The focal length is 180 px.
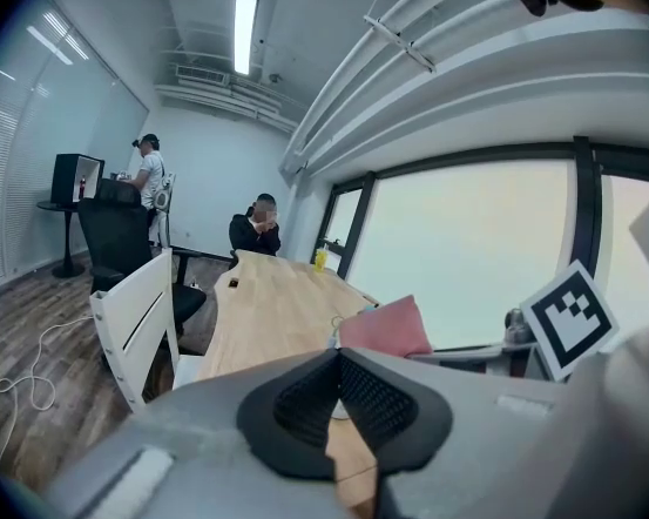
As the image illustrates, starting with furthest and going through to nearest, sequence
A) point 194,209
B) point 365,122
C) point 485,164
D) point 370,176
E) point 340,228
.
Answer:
point 194,209, point 340,228, point 370,176, point 365,122, point 485,164

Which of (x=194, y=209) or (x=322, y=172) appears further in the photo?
(x=194, y=209)

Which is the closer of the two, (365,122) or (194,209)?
(365,122)

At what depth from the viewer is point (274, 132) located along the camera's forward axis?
2.960 metres

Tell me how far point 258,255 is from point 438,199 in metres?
1.342

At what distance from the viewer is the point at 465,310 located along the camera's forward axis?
31.38 inches

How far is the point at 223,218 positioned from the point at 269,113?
2.012 metres

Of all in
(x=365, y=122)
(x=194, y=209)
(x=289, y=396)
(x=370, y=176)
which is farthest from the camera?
(x=194, y=209)

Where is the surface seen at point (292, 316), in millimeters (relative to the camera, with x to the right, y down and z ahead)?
(-102, 182, 547)

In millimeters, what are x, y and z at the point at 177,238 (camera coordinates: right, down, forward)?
(-2707, -375, 2748)

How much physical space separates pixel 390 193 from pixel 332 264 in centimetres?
105.1

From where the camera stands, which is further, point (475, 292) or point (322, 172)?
point (322, 172)

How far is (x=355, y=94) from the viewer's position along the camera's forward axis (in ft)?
3.085

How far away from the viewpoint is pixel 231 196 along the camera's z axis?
2.979m

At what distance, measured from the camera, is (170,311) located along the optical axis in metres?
0.485

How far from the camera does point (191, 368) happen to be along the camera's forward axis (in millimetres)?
499

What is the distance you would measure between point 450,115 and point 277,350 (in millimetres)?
1233

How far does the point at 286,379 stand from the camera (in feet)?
0.227

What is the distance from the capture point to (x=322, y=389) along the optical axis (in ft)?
0.262

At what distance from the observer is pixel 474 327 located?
0.729 meters

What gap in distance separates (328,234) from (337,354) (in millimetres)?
2418

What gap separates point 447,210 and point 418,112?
692 mm

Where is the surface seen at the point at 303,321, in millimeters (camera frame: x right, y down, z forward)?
(-67, 194, 538)
